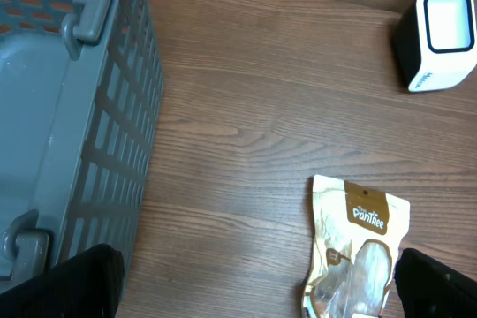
Which side of the fingers is the brown snack pouch at (362, 215) on, and how far over? Reply in plain English.
=> The lateral move that lines the hand up with the brown snack pouch at (362, 215) is 13.7 centimetres right.
Tell me the gap between the fingertips and the grey basket at (79, 97). Reply in plain English.
=> Distance from the claw tips to the grey basket at (79, 97) is estimated at 13.2 centimetres.
how far do I still have to push forward to be even with the brown snack pouch at (362, 215)
Reply in plain English.
=> Only counting the approach direction, the brown snack pouch at (362, 215) is forward of the fingertip plane by 23.1 centimetres.
